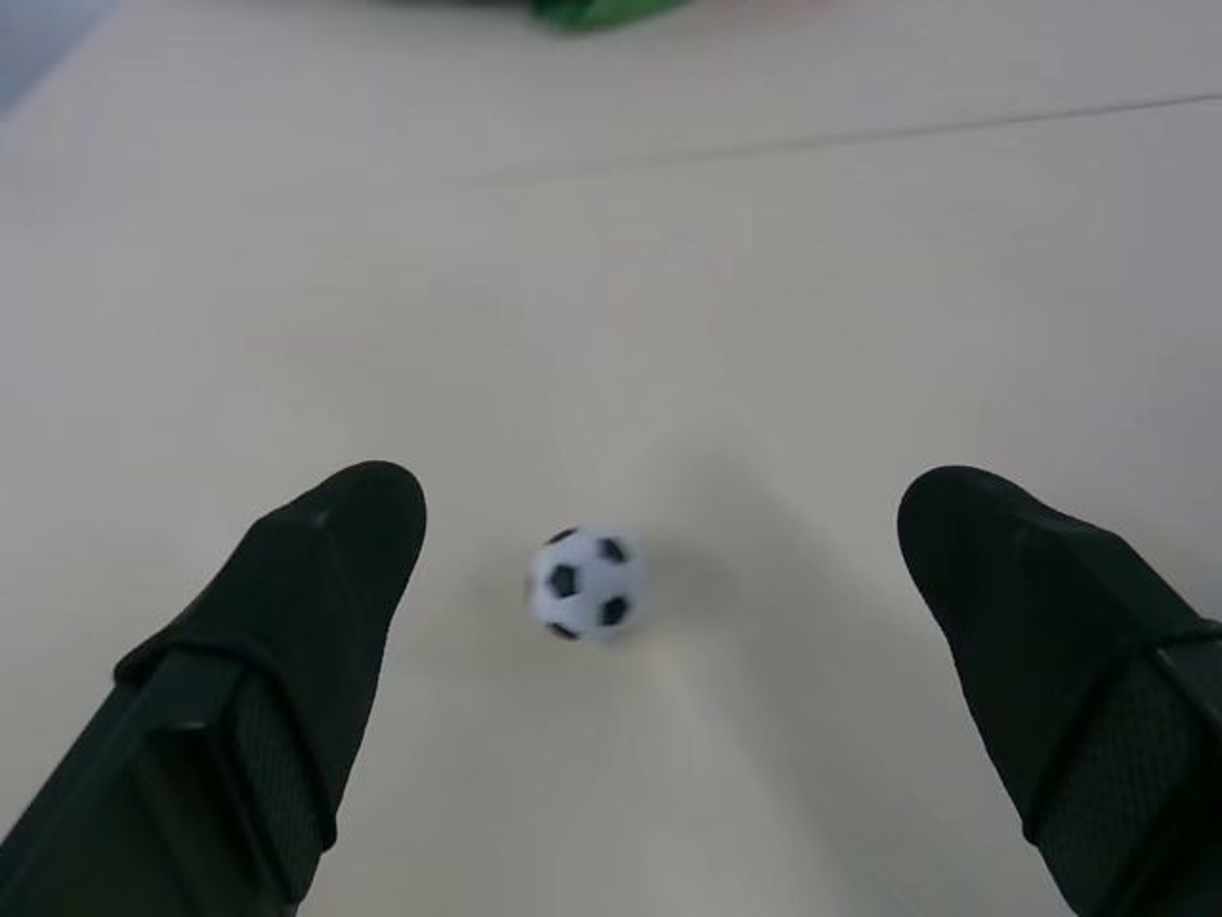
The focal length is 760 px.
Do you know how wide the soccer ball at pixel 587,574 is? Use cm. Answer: 2.2 cm.
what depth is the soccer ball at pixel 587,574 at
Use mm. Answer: 144 mm.
